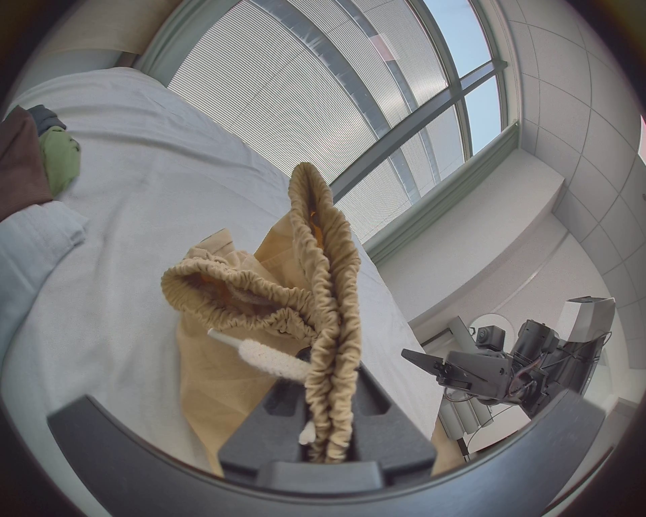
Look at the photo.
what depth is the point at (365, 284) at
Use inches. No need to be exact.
around 30 inches

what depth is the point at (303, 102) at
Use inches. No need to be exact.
around 33 inches

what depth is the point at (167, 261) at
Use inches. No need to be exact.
around 7 inches

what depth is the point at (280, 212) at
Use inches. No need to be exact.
around 22 inches

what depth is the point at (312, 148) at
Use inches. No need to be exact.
around 43 inches

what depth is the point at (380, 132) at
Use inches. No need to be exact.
around 45 inches

